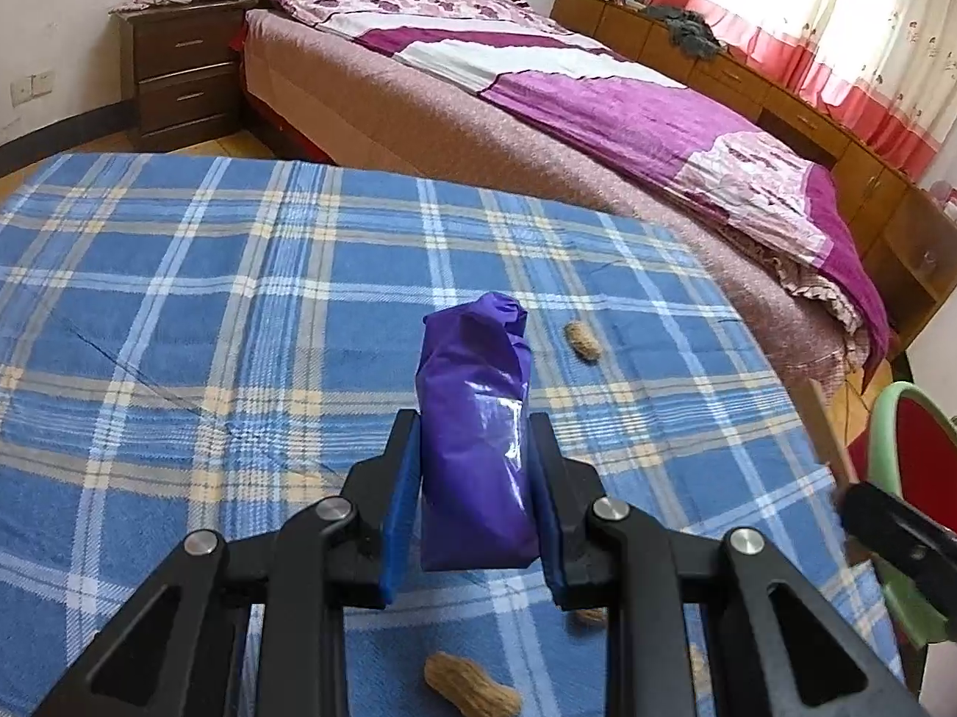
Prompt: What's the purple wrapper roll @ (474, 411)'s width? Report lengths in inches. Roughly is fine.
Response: ~1 inch.

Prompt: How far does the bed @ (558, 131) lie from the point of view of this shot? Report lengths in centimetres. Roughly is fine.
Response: ~77 centimetres.

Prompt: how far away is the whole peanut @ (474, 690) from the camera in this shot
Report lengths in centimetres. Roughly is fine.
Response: ~10 centimetres.

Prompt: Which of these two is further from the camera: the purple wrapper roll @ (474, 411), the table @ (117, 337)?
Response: The table.

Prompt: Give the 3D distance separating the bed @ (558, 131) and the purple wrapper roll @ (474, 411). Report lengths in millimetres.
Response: ~762 millimetres.

